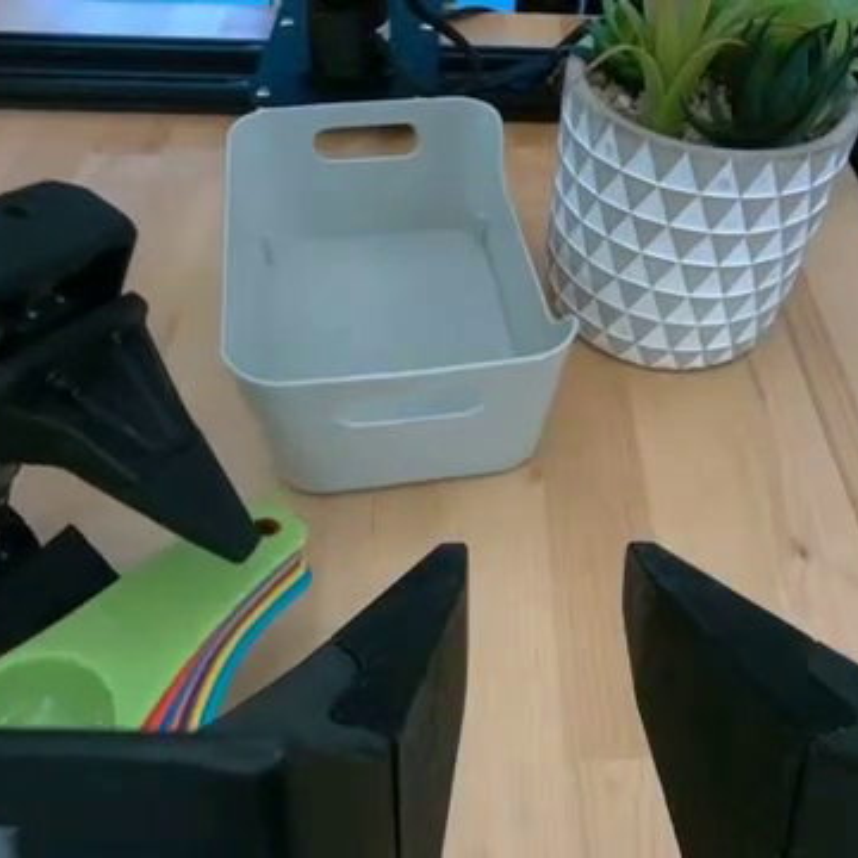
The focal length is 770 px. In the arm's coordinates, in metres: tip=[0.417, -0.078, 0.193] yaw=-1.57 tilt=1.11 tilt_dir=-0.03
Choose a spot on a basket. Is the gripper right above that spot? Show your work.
Basket: at (382, 284)
Going straight down, the gripper lands: below the picture
Error right in the picture ≈ -0.052 m
Error up in the picture ≈ 0.297 m
Picture right, in the arm's axes = (cos(yaw), sin(yaw)) = (cos(-1.57), sin(-1.57)) = (0.001, -1.000)
Picture up, in the arm's axes = (-sin(yaw), cos(yaw)) = (1.000, 0.001)
Move = error right × picture right + error up × picture up = -0.052 × (0.001, -1.000) + 0.297 × (1.000, 0.001) = (0.297, 0.052) m
Target = tip + move = (0.417, -0.078) + (0.297, 0.052) = (0.714, -0.026) m
Length of the move = √(0.297² + 0.052²) = 0.302 m
Lined up (within 0.02 m)? 0.302 ≥ 0.02, so no
